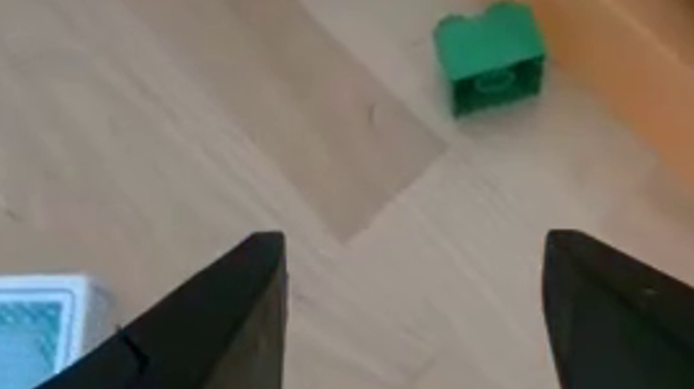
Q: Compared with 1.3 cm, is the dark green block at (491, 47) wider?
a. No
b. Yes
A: b. Yes
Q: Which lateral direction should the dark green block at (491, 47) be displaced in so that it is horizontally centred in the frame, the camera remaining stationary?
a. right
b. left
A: b. left
